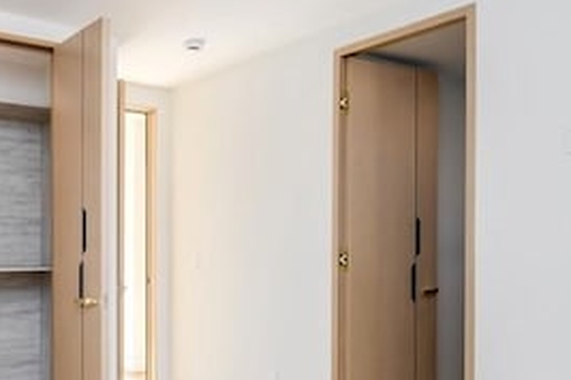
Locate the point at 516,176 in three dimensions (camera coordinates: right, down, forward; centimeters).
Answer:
(94, -4, 304)

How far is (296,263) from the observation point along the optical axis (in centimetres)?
391

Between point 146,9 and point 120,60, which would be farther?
point 120,60

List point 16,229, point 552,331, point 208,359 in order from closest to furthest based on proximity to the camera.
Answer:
point 552,331 → point 16,229 → point 208,359

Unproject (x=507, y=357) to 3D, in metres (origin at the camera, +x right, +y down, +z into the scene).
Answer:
(0.93, 0.74, 2.99)

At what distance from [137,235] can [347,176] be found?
272 cm

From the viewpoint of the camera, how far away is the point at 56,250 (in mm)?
3197

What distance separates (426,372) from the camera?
409 cm

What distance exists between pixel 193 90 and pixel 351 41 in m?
1.41

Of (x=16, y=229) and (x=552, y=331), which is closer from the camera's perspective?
(x=552, y=331)

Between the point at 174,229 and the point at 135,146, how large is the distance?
76.9 inches

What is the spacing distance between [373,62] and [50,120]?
1888mm

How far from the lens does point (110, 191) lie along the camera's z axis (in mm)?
3033

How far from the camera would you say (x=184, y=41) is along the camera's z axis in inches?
152

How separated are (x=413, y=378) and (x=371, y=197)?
114cm

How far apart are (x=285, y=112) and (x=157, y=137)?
120 cm

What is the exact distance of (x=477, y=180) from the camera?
10.4 feet

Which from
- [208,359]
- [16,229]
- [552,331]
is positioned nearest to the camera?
[552,331]

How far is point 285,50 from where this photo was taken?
4103mm

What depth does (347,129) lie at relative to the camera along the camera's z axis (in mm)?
3760

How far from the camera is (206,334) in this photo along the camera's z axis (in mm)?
4446

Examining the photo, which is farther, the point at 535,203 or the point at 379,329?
the point at 379,329

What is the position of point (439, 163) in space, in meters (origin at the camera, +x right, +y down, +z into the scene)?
(0.95, -0.15, 4.59)
